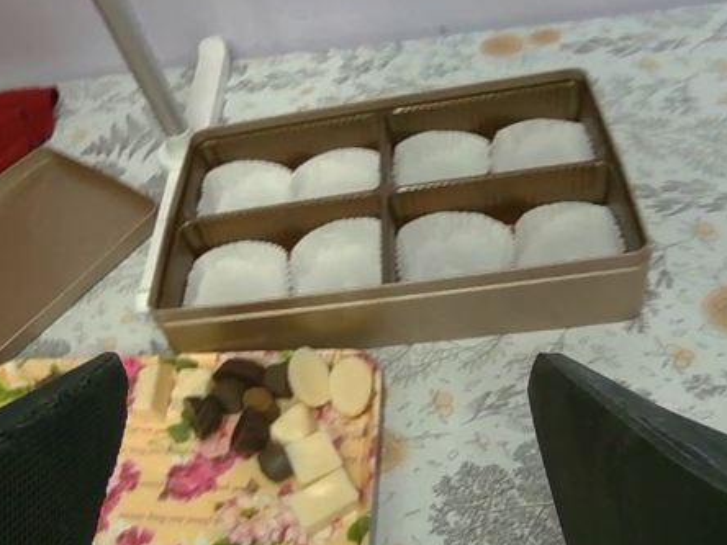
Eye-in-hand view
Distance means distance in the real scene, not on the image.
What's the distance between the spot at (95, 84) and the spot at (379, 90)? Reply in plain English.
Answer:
About 0.34 m apart.
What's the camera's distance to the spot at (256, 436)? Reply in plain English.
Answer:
The spot at (256, 436) sits about 0.42 m away.
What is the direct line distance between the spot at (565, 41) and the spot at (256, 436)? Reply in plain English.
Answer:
About 0.47 m, straight-line.
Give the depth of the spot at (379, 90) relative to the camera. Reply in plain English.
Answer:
That's 0.67 m.
